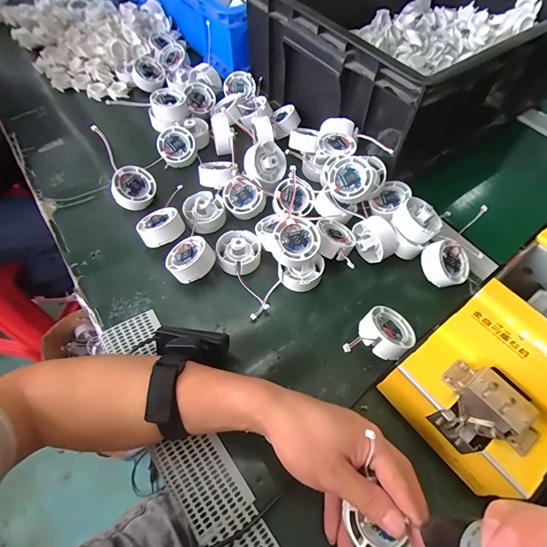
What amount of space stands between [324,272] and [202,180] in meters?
0.21

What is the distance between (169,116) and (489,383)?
54.1 cm

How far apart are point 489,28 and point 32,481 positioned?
4.884 feet

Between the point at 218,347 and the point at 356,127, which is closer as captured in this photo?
the point at 218,347

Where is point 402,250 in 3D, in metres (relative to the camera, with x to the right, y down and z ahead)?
(0.157, -0.028, 0.422)

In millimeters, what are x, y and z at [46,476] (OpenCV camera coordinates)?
(-626, 562, 957)

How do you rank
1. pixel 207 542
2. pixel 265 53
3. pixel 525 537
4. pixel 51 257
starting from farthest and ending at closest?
pixel 51 257
pixel 265 53
pixel 207 542
pixel 525 537

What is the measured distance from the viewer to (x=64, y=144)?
60.0 cm

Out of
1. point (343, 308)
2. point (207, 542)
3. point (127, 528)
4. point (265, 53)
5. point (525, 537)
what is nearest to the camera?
point (525, 537)

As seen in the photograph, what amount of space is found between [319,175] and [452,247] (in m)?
0.20

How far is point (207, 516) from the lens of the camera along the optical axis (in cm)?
29.9

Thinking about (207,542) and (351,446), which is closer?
(351,446)

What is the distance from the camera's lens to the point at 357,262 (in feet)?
1.44

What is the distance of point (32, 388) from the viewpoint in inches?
11.55

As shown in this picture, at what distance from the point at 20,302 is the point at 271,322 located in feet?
2.81

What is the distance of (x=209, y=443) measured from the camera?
1.080 feet

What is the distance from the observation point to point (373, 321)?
0.36 metres

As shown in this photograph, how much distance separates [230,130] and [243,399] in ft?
1.34

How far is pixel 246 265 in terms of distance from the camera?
42.3 cm

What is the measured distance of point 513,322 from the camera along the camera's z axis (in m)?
0.24

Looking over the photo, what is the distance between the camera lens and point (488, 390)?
10.26 inches

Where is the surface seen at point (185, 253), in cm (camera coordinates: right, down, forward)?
(-10.5, -2.3, 41.4)

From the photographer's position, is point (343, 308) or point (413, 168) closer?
point (343, 308)
